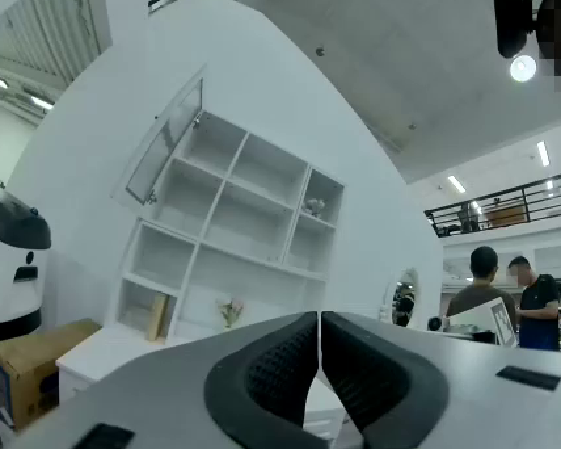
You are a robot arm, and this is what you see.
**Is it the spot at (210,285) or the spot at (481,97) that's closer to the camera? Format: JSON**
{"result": "spot at (210,285)"}

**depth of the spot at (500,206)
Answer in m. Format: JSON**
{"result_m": 2.69}

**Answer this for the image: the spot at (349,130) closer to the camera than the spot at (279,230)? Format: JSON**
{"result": false}

